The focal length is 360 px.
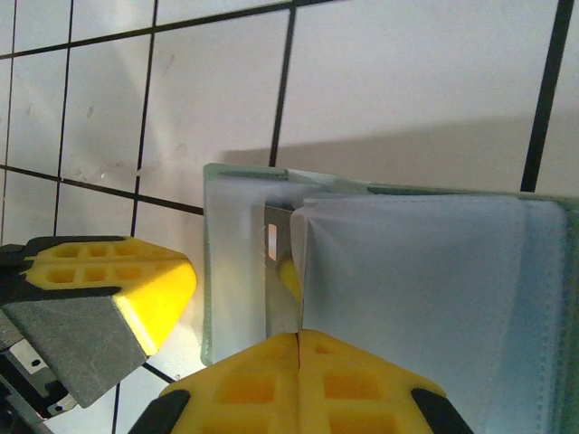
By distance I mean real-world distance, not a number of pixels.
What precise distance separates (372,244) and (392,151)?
37mm

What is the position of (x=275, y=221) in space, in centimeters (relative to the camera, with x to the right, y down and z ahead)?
(-0.5, 0.0, 14.0)

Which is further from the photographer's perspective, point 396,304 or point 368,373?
point 396,304

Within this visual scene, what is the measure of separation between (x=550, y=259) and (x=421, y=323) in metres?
0.042

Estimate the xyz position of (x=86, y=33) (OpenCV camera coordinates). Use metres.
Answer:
(-0.143, -0.132, 0.250)

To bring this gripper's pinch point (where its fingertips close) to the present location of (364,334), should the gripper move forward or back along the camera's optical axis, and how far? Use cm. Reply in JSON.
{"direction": "forward", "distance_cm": 3.6}

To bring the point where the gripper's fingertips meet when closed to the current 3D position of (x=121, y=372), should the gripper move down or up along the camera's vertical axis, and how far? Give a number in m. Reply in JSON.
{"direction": "down", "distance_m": 0.028}

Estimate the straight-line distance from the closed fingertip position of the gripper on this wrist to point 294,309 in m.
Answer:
0.043

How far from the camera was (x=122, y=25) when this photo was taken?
227mm

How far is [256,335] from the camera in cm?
15.2

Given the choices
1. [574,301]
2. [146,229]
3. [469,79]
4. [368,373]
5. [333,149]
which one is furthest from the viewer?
[146,229]

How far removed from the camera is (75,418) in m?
0.261

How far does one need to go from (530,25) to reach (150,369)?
24.2 centimetres

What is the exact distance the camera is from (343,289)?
0.133m

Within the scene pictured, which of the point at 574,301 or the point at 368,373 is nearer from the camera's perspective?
the point at 368,373

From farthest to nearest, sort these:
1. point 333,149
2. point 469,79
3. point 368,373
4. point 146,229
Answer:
point 146,229 → point 333,149 → point 469,79 → point 368,373

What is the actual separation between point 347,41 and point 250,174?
0.068 metres

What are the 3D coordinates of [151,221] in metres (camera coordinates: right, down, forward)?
(-0.082, 0.001, 0.212)

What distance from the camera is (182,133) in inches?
7.75

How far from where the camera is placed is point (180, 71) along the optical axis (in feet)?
0.647

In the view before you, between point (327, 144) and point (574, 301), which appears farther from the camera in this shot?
point (327, 144)

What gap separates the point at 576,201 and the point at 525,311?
36 millimetres

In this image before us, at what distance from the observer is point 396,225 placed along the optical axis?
0.119 meters

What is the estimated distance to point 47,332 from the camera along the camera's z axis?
0.419 feet

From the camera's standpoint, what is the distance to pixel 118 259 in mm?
155

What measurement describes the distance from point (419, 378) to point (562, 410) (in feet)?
0.221

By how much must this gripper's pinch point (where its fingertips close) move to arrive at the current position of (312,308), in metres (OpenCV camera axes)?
(0.007, 0.000, 0.045)
